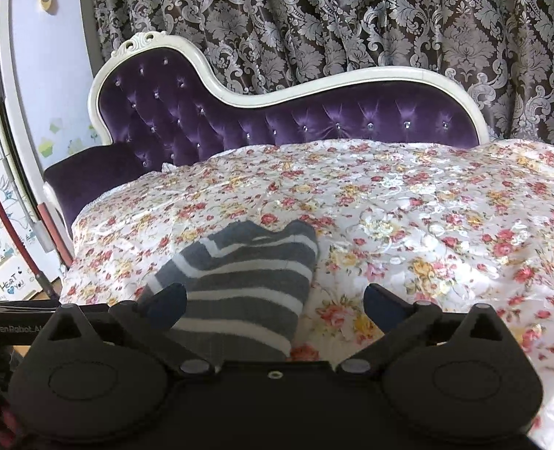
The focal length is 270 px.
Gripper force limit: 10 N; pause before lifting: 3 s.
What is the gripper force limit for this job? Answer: 10 N
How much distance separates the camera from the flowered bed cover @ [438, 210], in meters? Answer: around 0.322 metres
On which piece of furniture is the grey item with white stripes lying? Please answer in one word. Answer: Bed
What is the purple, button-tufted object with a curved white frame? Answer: It is an upholstered headboard.
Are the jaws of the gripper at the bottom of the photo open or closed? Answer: Open
